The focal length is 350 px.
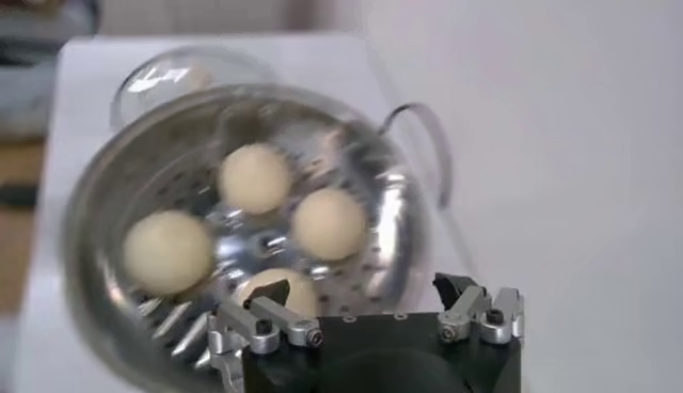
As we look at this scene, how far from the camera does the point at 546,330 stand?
0.420 metres

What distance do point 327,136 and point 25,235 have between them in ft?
4.317

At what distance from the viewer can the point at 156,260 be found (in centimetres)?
31.0

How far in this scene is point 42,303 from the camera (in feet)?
1.413

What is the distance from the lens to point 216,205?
37.8cm

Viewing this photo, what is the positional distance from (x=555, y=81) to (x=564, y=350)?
299mm

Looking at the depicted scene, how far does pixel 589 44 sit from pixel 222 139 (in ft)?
1.245

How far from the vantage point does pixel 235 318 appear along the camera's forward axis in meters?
0.160

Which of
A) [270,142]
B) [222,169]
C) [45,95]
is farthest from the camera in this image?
[45,95]

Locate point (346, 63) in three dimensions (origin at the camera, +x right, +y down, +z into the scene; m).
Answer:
(0.004, -0.296, 0.746)

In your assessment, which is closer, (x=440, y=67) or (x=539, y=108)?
(x=539, y=108)

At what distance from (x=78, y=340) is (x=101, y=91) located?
42.1 centimetres

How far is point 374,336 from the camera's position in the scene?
0.151 m

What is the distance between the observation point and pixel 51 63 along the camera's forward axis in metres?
1.313

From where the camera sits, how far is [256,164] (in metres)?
0.364

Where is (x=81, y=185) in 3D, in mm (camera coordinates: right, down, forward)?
(-216, -15, 286)

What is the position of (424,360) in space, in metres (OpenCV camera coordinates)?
(0.030, 0.059, 0.132)

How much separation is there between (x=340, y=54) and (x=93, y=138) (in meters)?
0.492

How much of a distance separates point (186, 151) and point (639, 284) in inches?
17.95

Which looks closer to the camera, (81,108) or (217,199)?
(217,199)

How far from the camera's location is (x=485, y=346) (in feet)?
0.471

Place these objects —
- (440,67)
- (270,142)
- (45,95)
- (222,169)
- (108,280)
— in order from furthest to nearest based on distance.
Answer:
1. (45,95)
2. (440,67)
3. (270,142)
4. (222,169)
5. (108,280)

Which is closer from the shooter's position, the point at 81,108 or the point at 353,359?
the point at 353,359
